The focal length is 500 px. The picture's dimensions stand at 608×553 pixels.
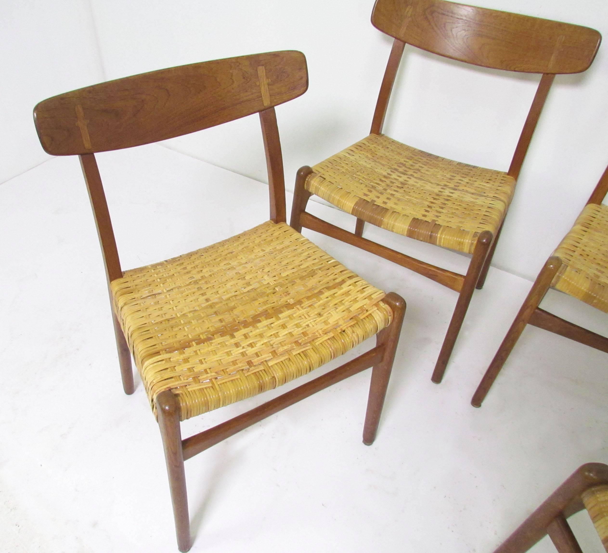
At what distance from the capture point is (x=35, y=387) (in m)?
1.27

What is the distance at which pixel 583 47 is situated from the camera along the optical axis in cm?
118

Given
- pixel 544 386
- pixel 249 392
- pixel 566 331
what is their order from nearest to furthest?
pixel 249 392 < pixel 566 331 < pixel 544 386

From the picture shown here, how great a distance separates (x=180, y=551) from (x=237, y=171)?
151 centimetres

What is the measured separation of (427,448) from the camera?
3.91 ft

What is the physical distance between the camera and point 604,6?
3.96 ft

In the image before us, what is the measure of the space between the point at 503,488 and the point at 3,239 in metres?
1.70

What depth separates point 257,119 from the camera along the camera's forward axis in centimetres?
193

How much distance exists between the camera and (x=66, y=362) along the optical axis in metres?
1.33

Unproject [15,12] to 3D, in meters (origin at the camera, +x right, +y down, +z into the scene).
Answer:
(-1.04, -0.95, 1.82)

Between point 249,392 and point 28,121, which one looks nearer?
point 249,392

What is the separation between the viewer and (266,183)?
2.07m

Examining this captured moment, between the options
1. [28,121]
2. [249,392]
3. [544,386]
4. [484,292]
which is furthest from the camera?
[28,121]

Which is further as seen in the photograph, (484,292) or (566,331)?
(484,292)

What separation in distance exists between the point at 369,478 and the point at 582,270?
2.08ft

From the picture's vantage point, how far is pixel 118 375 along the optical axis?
1.31m

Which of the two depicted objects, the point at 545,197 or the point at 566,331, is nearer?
the point at 566,331

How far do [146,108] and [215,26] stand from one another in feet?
3.49

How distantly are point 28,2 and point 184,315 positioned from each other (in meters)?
1.61

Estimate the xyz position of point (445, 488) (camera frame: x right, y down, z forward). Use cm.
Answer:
(31, 47, 112)

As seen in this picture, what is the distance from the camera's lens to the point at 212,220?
1850 millimetres

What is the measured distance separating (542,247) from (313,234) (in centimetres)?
75

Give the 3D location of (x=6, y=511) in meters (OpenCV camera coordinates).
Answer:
(-0.61, 0.48, 1.04)
